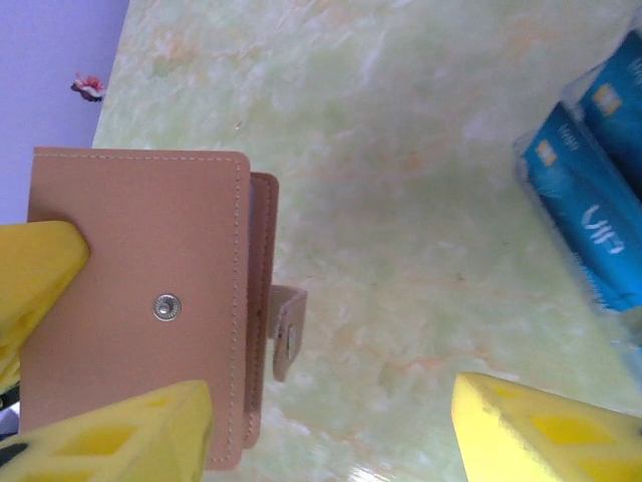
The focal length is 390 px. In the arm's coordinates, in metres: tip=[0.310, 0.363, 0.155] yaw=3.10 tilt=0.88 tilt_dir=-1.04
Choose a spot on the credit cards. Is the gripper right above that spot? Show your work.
Credit cards: at (587, 216)
Going straight down, the gripper lands at: (480, 366)
Error right in the picture ≈ 0.059 m
Error up in the picture ≈ 0.063 m
Picture right, in the arm's axes = (cos(yaw), sin(yaw)) = (cos(3.10), sin(3.10)) = (-0.999, 0.042)
Picture up, in the arm's axes = (-sin(yaw), cos(yaw)) = (-0.042, -0.999)
Move = error right · picture right + error up · picture up = 0.059 · (-0.999, 0.042) + 0.063 · (-0.042, -0.999) = (-0.062, -0.060) m
Goal = tip + move = (0.310, 0.363) + (-0.062, -0.060) = (0.248, 0.303) m
Distance to move = √((-0.062)² + (-0.060)²) = 0.086 m
Lined up (within 0.02 m)? 0.086 ≥ 0.02, so no
